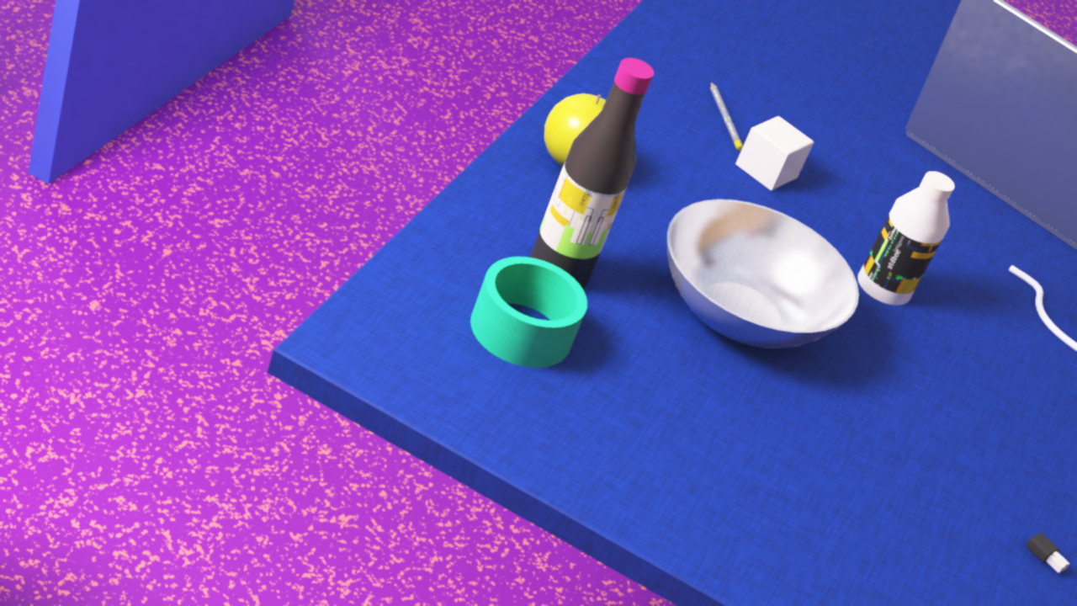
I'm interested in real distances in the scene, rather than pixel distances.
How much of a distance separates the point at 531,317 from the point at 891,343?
1.343ft

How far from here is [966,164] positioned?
2141 mm

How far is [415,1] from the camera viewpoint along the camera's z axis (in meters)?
3.342

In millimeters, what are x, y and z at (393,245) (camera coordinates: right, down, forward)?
(-132, -53, 1749)

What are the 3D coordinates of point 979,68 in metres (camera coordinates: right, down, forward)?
(0.477, -0.253, 2.072)

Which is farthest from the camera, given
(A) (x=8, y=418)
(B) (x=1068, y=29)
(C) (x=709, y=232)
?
(B) (x=1068, y=29)

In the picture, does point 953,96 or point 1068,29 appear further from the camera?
point 1068,29

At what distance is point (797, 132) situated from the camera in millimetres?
2015

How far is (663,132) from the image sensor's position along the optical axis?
2034 millimetres

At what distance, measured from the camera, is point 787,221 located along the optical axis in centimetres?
186.3

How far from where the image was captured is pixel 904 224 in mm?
1861

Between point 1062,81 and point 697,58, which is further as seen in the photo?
point 697,58

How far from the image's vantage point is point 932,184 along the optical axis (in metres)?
1.843

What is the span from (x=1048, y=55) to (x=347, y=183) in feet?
3.943

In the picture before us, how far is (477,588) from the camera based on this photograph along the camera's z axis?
233.0 cm

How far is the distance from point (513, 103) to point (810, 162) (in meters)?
1.174

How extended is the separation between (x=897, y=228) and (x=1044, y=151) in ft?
0.957

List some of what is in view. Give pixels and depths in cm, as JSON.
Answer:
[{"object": "plug", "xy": [1047, 552], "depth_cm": 166.8}, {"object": "bottle", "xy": [594, 178], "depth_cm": 169.2}]
